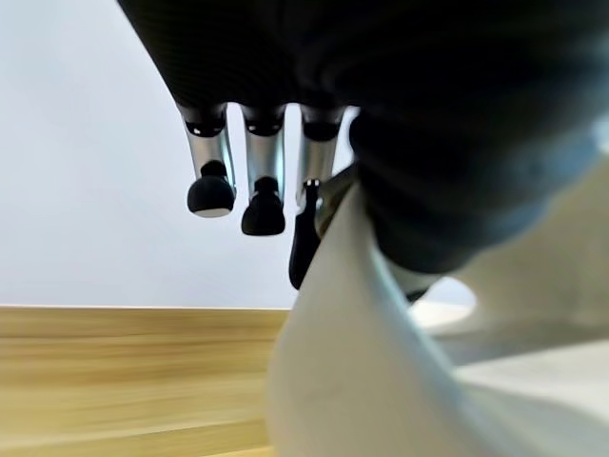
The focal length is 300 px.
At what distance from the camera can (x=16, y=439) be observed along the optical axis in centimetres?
14.3

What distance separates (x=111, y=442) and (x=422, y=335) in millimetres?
170

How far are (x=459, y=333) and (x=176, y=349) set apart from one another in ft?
0.687

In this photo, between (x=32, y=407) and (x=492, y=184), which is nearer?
(x=492, y=184)

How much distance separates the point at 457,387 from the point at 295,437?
0.045 meters

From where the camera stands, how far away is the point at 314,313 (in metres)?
0.081

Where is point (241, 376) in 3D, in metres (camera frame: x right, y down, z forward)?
(-0.046, 0.085, 0.194)

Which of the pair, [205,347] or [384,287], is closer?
[384,287]

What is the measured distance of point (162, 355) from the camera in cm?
18.3

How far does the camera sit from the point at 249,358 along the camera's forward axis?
20.2cm

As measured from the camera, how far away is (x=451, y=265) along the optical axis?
68 mm

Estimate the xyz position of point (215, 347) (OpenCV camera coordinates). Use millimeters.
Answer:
(-63, 67, 197)

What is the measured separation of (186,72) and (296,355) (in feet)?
0.246

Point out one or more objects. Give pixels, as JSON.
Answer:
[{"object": "slipper", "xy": [352, 362]}]

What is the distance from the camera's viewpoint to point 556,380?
0.219 meters

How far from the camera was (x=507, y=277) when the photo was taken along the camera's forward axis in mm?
233

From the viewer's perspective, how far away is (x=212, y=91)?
0.068 m
